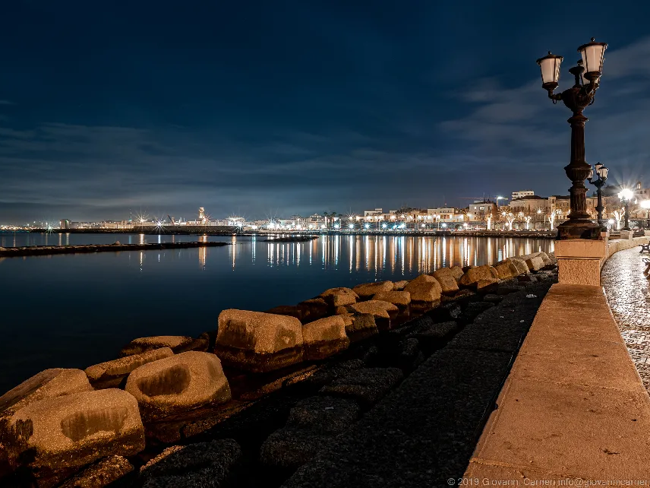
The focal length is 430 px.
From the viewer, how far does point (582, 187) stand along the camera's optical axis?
8.92 meters

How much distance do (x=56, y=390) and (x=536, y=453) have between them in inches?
280

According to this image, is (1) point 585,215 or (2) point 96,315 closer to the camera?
(1) point 585,215

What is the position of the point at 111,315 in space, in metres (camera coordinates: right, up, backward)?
(-9.43, -3.20, -19.93)

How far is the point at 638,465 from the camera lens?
7.37ft

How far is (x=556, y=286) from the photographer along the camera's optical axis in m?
8.52

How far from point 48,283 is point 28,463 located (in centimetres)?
3047

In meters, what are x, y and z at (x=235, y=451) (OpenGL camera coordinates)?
(-1.01, -2.38, -5.06)

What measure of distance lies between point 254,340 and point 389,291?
7205 mm

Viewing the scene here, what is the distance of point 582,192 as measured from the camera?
8.97 metres

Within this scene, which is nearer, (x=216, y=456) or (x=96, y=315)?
(x=216, y=456)

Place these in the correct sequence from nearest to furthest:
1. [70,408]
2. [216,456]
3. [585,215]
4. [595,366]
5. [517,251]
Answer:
1. [595,366]
2. [216,456]
3. [70,408]
4. [585,215]
5. [517,251]

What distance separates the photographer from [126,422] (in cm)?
616

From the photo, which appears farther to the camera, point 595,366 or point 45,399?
point 45,399

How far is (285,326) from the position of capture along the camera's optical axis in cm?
1001

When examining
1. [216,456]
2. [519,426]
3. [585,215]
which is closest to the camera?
[519,426]

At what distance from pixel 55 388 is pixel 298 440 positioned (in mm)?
4511

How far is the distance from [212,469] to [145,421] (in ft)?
10.4

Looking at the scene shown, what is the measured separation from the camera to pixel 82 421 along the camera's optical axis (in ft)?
19.4

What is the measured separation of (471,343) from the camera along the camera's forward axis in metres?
6.33

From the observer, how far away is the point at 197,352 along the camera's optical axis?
7.77 m

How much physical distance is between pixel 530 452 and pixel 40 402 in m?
6.34

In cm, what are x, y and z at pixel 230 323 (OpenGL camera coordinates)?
(-218, -186, -1027)
